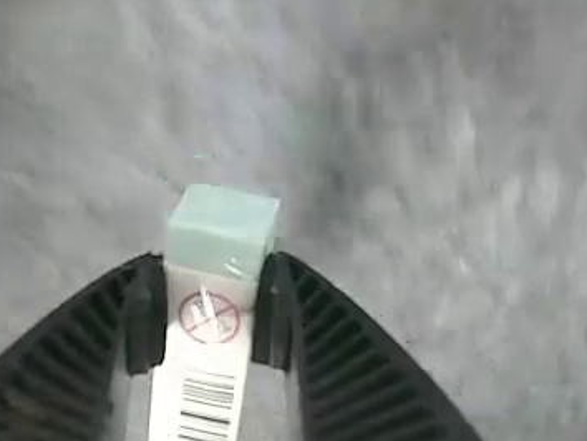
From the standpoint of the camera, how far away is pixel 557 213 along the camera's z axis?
182 mm

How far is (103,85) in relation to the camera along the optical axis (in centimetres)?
17.0

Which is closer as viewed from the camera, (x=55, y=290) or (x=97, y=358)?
(x=97, y=358)

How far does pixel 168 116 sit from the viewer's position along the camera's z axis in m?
0.17

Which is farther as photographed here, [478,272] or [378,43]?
[478,272]

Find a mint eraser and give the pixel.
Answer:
(218,229)

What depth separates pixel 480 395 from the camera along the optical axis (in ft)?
0.66

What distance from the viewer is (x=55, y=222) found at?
0.18 meters

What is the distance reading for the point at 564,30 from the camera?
0.17 m

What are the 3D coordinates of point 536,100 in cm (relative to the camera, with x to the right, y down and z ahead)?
(5.5, -2.8, 17.2)

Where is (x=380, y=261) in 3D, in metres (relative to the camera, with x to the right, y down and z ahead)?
(0.022, 0.010, 0.188)

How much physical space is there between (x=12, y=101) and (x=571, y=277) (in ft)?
0.46

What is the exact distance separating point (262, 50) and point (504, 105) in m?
0.06

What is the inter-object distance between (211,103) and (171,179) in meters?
0.02

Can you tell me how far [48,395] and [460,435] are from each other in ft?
0.16

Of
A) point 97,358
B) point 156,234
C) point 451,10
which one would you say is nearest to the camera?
point 97,358

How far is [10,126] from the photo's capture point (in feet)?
0.57

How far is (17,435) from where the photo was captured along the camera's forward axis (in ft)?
0.28
